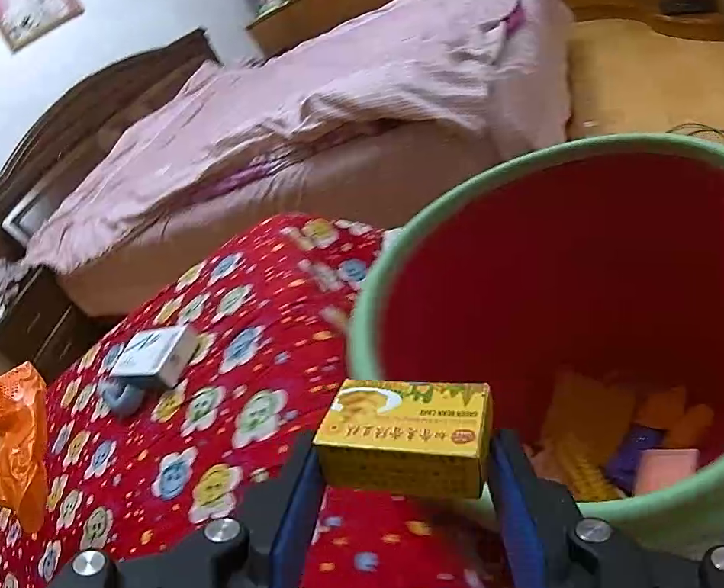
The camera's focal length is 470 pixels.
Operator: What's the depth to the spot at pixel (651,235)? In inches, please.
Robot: 11 inches
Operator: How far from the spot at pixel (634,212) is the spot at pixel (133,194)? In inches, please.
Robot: 61 inches
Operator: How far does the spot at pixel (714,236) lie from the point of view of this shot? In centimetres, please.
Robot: 23 centimetres
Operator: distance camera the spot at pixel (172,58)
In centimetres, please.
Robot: 262 centimetres
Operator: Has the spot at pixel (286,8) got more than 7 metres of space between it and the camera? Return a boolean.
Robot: False
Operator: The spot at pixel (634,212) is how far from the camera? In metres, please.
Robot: 0.27 metres
